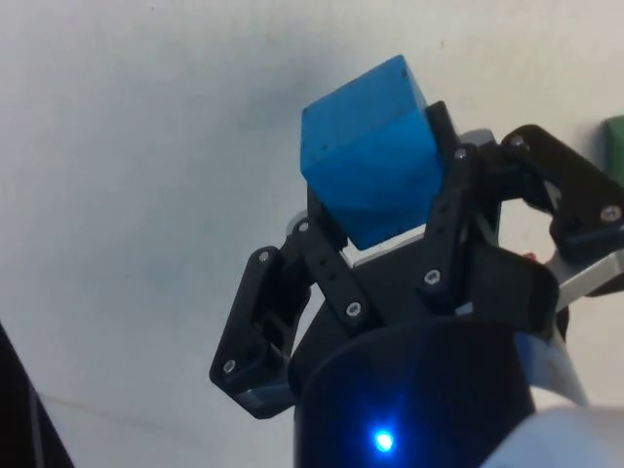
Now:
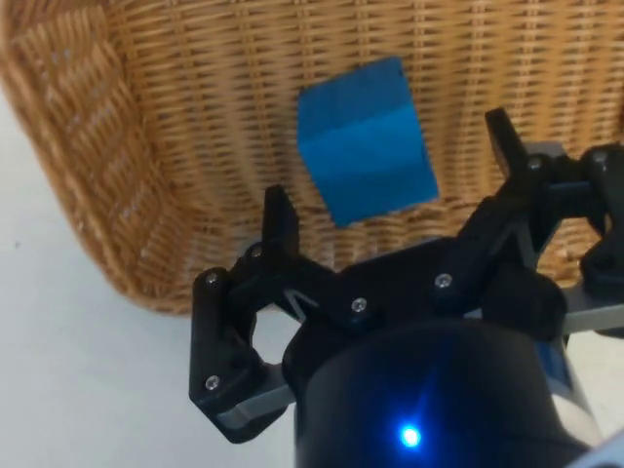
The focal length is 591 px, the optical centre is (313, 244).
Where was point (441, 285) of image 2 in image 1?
moved
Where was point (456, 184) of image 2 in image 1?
out of view
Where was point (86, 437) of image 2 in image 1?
[98, 193]
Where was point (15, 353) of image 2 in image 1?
[50, 25]
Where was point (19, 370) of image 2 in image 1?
[46, 57]
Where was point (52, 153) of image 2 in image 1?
out of view
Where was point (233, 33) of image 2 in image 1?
out of view
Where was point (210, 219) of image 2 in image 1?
out of view
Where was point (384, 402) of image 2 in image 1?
on the gripper
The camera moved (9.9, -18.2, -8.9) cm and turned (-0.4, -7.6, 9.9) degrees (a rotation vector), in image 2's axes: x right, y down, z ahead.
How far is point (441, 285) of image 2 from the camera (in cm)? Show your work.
In image 1: it moved, so can't triangulate
Estimated depth ≈ 13.5 cm
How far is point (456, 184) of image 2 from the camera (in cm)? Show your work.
In image 1: out of view, so can't triangulate
Estimated depth ≈ 32.0 cm
